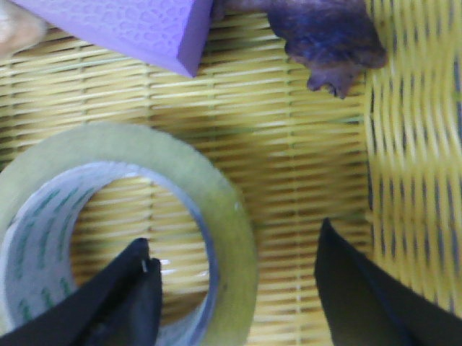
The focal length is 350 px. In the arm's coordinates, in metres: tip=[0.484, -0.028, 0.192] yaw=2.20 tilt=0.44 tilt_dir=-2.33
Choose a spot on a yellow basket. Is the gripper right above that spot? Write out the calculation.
Yellow basket: at (304, 153)
Going straight down, the gripper lands at: (240, 255)
Offset right in the image ≈ 0.030 m
Offset up in the image ≈ 0.041 m
Image right, in the arm's axes = (cos(yaw), sin(yaw)) = (cos(2.20), sin(2.20)) = (-0.589, 0.808)
Image up, in the arm's axes = (-sin(yaw), cos(yaw)) = (-0.808, -0.589)
Move = offset right * image right + offset up * image up = 0.030 * (-0.589, 0.808) + 0.041 * (-0.808, -0.589) = (-0.051, 0.000) m
Target = tip + move = (0.484, -0.028) + (-0.051, 0.000) = (0.433, -0.028) m
Length of the move = sqrt((-0.051)^2 + 0.000^2) = 0.051 m
Lined up (within 0.02 m)? 0.051 >= 0.02, so no
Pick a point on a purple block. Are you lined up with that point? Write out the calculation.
Purple block: at (162, 32)
Going straight down, the gripper lands at: (240, 255)
Offset right in the image ≈ -0.024 m
Offset up in the image ≈ 0.078 m
Image right, in the arm's axes = (cos(yaw), sin(yaw)) = (cos(2.20), sin(2.20)) = (-0.589, 0.808)
Image up, in the arm's axes = (-sin(yaw), cos(yaw)) = (-0.808, -0.589)
Move = offset right * image right + offset up * image up = -0.024 * (-0.589, 0.808) + 0.078 * (-0.808, -0.589) = (-0.049, -0.065) m
Target = tip + move = (0.484, -0.028) + (-0.049, -0.065) = (0.435, -0.093) m
Length of the move = sqrt((-0.049)^2 + (-0.065)^2) = 0.081 m
Lined up (within 0.02 m)? 0.081 >= 0.02, so no
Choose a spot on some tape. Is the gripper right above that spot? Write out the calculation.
Tape: at (47, 185)
Going straight down, the gripper lands at: (240, 255)
Offset right in the image ≈ -0.071 m
Offset up in the image ≈ 0.026 m
Image right, in the arm's axes = (cos(yaw), sin(yaw)) = (cos(2.20), sin(2.20)) = (-0.589, 0.808)
Image up, in the arm's axes = (-sin(yaw), cos(yaw)) = (-0.808, -0.589)
Move = offset right * image right + offset up * image up = -0.071 * (-0.589, 0.808) + 0.026 * (-0.808, -0.589) = (0.021, -0.073) m
Target = tip + move = (0.484, -0.028) + (0.021, -0.073) = (0.505, -0.101) m
Length of the move = sqrt(0.021^2 + (-0.073)^2) = 0.076 m
Lined up (within 0.02 m)? 0.076 >= 0.02, so no
